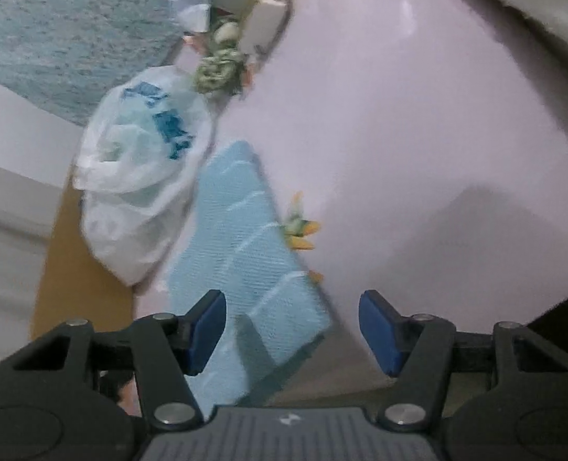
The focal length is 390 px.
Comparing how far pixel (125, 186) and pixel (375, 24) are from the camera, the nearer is pixel (375, 24).
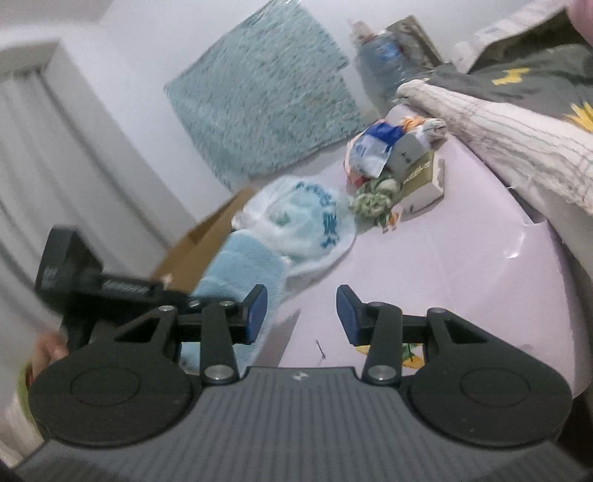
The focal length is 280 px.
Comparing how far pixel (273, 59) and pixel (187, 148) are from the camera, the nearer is pixel (273, 59).
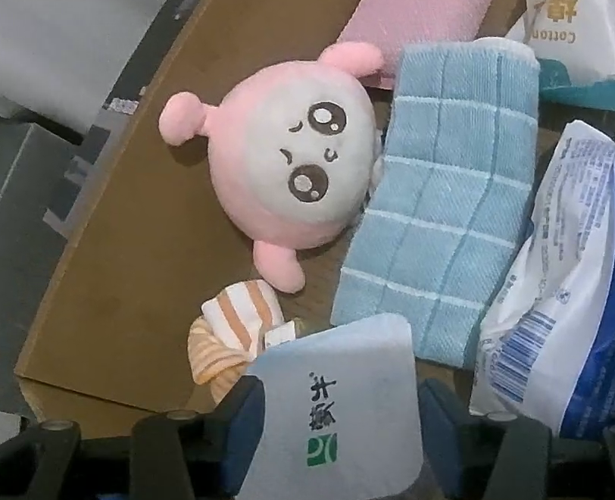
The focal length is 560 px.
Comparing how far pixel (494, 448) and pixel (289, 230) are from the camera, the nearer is pixel (494, 448).
